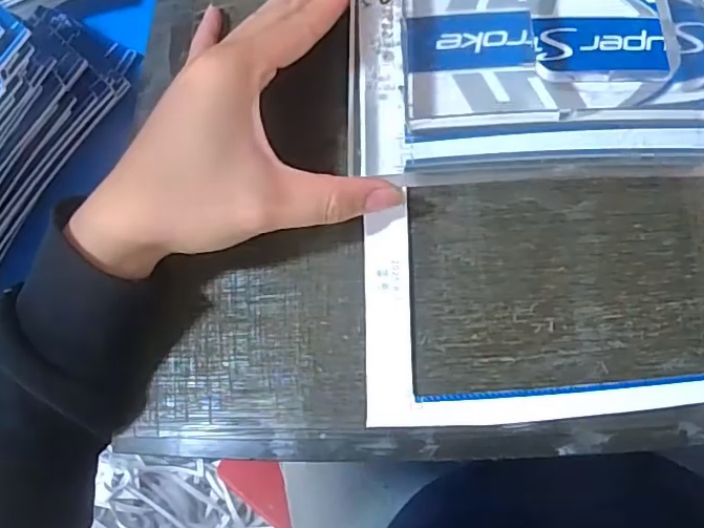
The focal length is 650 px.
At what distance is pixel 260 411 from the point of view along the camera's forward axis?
0.275 metres

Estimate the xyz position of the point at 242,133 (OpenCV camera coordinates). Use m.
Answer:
(-0.045, -0.053, 0.255)

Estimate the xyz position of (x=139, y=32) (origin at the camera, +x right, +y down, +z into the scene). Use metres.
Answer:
(-0.133, -0.143, 0.365)

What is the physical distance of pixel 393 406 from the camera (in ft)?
0.874

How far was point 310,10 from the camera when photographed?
28.0 cm

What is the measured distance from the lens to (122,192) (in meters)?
0.259

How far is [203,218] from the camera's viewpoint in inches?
9.94

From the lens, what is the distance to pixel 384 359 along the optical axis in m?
0.271

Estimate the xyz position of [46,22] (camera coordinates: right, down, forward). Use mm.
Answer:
(-199, -157, 363)

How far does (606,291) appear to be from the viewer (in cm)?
26.1

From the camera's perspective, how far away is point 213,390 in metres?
0.281

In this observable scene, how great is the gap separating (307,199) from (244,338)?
2.77 inches

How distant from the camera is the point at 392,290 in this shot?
278 mm
